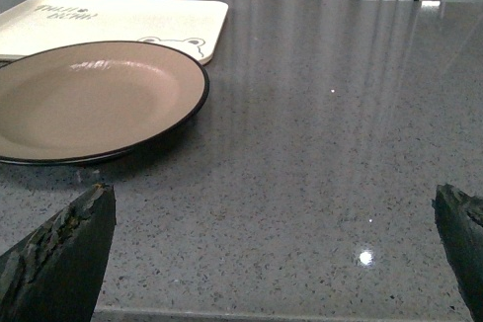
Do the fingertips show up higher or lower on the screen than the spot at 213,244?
higher
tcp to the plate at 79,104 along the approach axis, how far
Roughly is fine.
approximately 26 centimetres
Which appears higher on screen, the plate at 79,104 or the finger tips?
the plate at 79,104
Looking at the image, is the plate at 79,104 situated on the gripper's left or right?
left
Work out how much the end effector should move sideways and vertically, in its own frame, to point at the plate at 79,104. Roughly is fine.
16 centimetres left and 12 centimetres down
